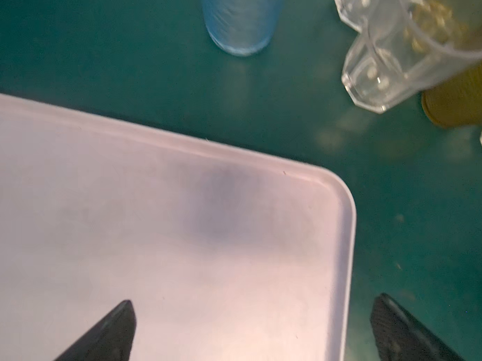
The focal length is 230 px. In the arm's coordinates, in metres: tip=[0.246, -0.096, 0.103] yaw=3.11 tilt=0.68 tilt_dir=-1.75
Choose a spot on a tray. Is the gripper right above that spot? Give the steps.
Tray: pixel (80, 211)
Spot straight below the gripper: (235, 267)
Gap right in the image ~ -0.120 m
Gap up in the image ~ 0.041 m
Image right, in the arm's axes = (cos(yaw), sin(yaw)) = (cos(3.11), sin(3.11)) = (-1.000, 0.032)
Image up, in the arm's axes = (-sin(yaw), cos(yaw)) = (-0.032, -1.000)
Move = gap right * image right + gap up * image up = -0.120 * (-1.000, 0.032) + 0.041 * (-0.032, -1.000) = (0.119, -0.045) m
New position = tip + move = (0.246, -0.096) + (0.119, -0.045) = (0.365, -0.141) m
Length of the move = sqrt(0.119**2 + (-0.045)**2) = 0.127 m
Lined up (within 0.02 m)? 0.127 >= 0.02, so no
